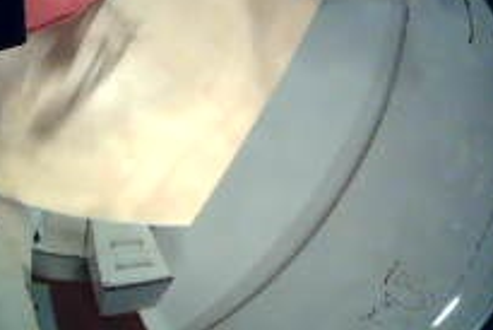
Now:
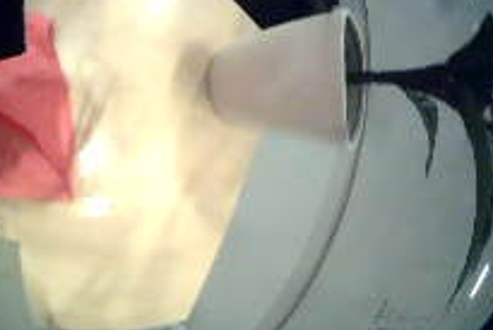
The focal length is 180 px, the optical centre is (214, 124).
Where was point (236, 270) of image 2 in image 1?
[238, 202]
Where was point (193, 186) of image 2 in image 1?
[256, 13]
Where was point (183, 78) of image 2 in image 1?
out of view
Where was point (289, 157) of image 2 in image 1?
[319, 89]
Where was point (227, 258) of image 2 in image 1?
[230, 188]
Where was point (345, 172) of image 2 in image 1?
[373, 111]
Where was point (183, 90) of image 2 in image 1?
out of view
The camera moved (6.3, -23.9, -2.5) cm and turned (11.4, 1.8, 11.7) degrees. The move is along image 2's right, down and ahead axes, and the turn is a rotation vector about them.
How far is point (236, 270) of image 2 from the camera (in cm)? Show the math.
Same point in image 1: (238, 202)
Lens distortion: too large to triangulate
Estimated depth ≈ 72.8 cm
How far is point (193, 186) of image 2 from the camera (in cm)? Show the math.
Same point in image 1: (256, 13)
Lens distortion: too large to triangulate
Estimated depth ≈ 30.8 cm
